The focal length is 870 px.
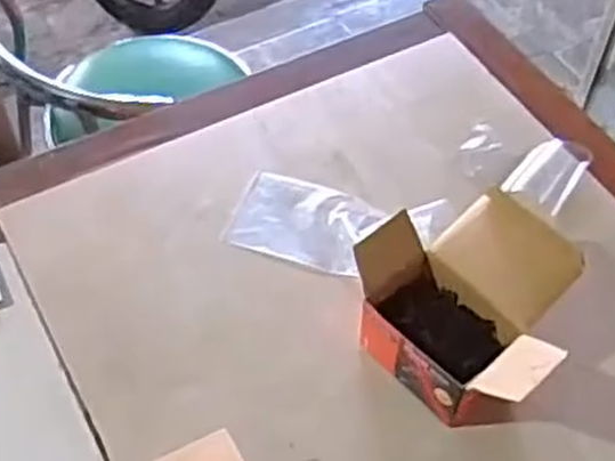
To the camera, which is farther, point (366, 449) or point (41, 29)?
point (41, 29)

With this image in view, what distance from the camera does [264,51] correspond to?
2142 mm

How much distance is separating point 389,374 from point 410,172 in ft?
0.891

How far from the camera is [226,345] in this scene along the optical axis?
861 millimetres

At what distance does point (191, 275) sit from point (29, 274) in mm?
162

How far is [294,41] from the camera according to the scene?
2.176 m

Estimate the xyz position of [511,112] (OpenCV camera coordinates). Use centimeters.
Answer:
(24.2, -14.0, 102.2)

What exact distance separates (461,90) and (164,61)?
0.657 metres

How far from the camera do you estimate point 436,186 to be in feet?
3.201

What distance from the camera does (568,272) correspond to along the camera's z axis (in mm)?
757

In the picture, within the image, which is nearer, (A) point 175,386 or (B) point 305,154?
(A) point 175,386

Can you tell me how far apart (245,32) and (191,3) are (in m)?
0.231

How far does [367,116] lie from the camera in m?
1.053

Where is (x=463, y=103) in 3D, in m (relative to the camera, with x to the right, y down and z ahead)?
(0.189, -0.154, 1.047)

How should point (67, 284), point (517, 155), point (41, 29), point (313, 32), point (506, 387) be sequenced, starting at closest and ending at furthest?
point (506, 387) < point (67, 284) < point (517, 155) < point (313, 32) < point (41, 29)

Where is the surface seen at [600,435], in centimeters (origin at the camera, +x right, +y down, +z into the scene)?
(27.5, 19.2, 80.7)

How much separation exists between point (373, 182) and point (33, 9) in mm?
2046

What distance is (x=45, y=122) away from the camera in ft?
4.765

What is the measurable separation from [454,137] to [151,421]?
477 millimetres

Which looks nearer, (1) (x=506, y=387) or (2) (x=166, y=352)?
(1) (x=506, y=387)

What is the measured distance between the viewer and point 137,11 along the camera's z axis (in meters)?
2.494

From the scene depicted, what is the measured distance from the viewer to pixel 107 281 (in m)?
0.887

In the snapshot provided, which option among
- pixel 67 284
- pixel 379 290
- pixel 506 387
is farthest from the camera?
pixel 67 284
